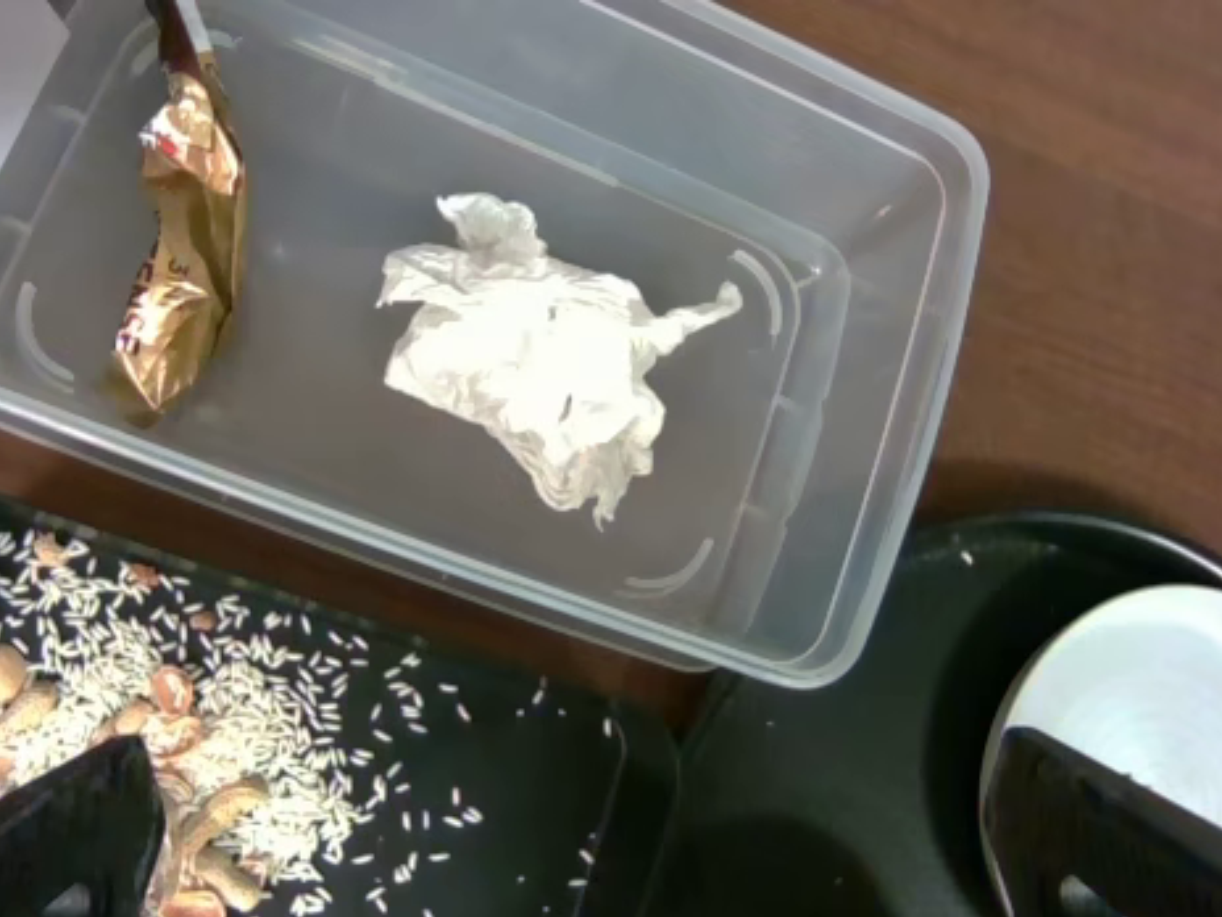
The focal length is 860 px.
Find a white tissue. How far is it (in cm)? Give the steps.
Pixel: (535, 341)
Edge pixels: (389, 261), (663, 407)
Span in the image = sqrt((663 - 389)^2 + (407 - 261)^2) = 310 px
Real span ≈ 11.0 cm
Distance = focal length * real span / span in the image = 860 * 11.0 / 310 = 30.5 cm
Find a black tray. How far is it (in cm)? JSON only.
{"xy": [570, 778], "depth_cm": 32.7}
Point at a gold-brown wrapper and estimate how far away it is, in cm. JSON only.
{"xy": [185, 299], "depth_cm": 29.0}
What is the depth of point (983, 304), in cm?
38.9
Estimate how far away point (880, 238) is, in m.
0.32
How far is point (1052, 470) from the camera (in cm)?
38.4
